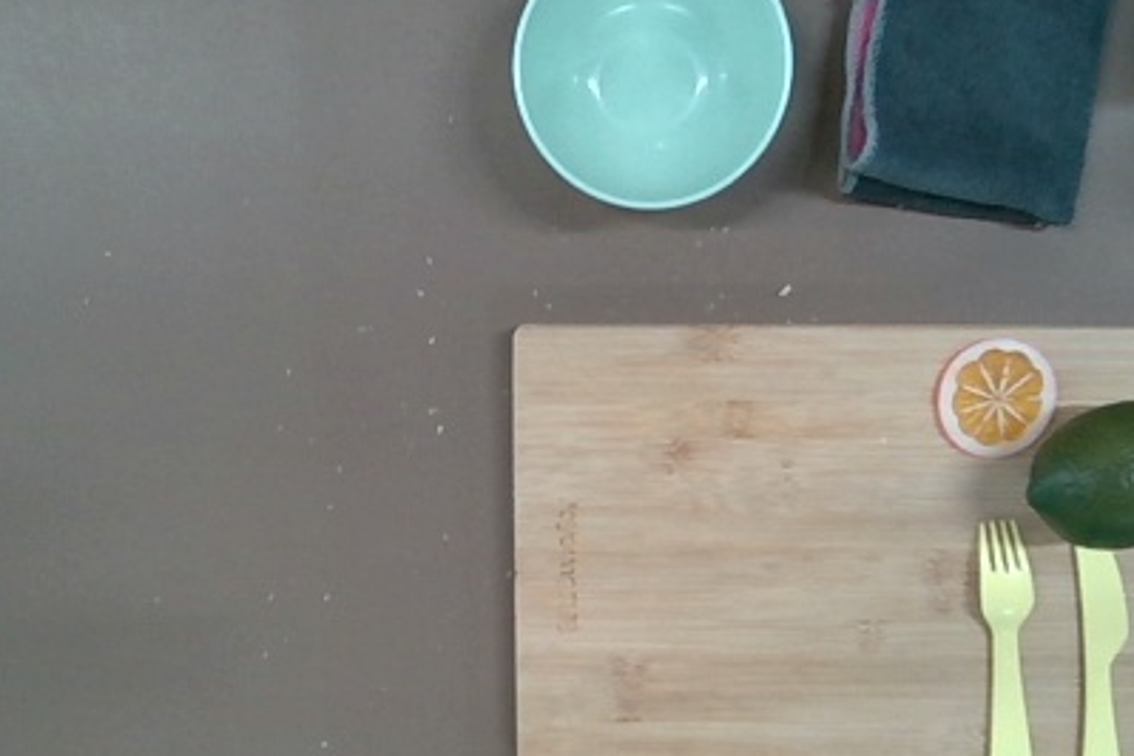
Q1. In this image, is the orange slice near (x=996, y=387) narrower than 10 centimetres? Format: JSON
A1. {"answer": true}

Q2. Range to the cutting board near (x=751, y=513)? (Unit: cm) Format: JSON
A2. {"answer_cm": 54.4}

